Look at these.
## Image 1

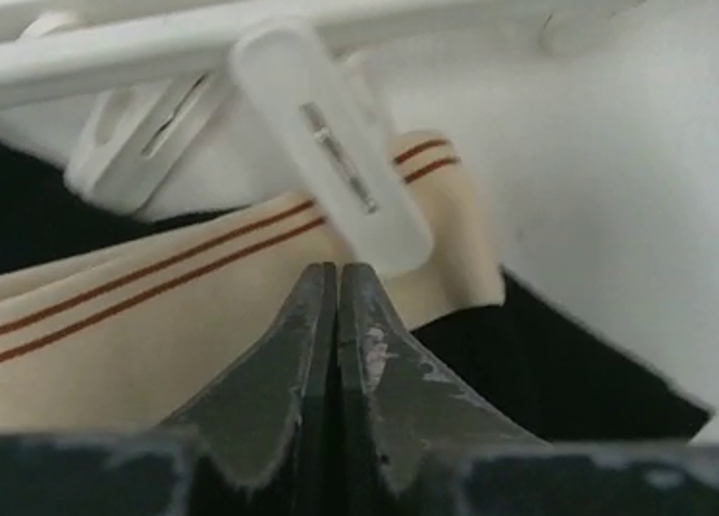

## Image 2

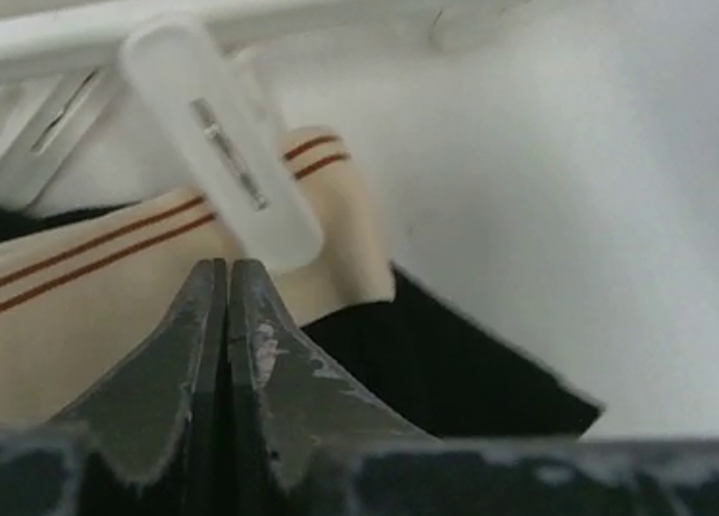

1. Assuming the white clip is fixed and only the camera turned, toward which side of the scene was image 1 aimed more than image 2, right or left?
left
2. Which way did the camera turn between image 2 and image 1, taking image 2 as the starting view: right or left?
left
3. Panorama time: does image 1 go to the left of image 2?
yes
